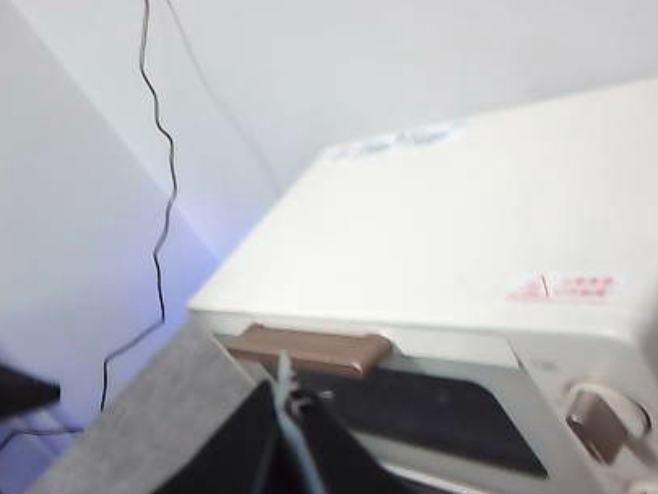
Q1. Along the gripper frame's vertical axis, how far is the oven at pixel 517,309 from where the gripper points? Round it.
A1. Down 0.07 metres

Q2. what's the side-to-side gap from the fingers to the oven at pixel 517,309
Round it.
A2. Right 0.11 metres

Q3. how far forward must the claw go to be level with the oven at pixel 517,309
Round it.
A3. About 0.19 metres

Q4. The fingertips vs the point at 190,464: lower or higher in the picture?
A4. Higher

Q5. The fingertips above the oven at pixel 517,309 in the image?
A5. No

